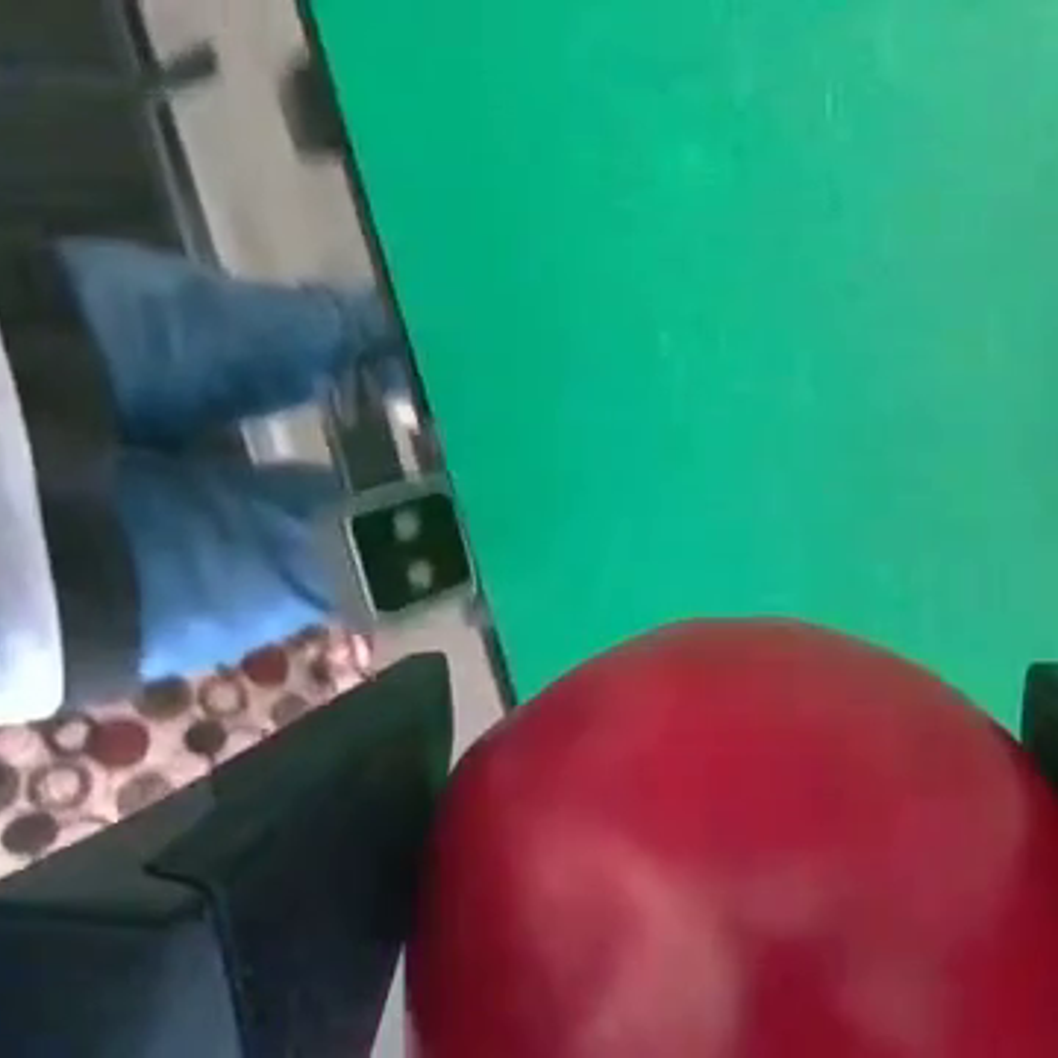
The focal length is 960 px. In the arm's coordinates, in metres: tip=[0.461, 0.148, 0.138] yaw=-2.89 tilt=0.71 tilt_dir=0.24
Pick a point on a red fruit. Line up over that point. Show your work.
Red fruit: at (759, 871)
Where the gripper would land: (753, 698)
Gap right in the image ~ 0.024 m
Gap up in the image ~ 0.009 m (measured parallel to the ground, though from here the point appears below the landing spot)
Image right, in the arm's axes = (cos(yaw), sin(yaw)) = (cos(-2.89), sin(-2.89)) = (-0.969, -0.249)
Image up, in the arm's axes = (-sin(yaw), cos(yaw)) = (0.249, -0.969)
Move = gap right * image right + gap up * image up = 0.024 * (-0.969, -0.249) + 0.009 * (0.249, -0.969) = (-0.021, -0.015) m
Goal = tip + move = (0.461, 0.148) + (-0.021, -0.015) = (0.440, 0.133) m
Distance to move = sqrt((-0.021)**2 + (-0.015)**2) = 0.026 m
Already lined up (within 0.02 m)? 0.026 >= 0.02, so no
